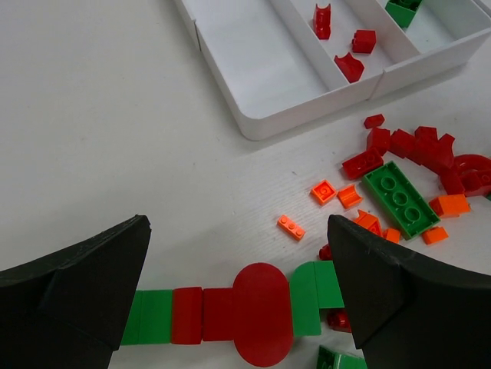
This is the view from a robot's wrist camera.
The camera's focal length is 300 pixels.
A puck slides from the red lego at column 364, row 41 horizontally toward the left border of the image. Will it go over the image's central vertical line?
yes
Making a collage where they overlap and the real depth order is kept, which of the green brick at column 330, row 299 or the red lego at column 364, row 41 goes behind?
the red lego
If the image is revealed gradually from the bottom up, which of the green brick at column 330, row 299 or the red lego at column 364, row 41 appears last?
the red lego
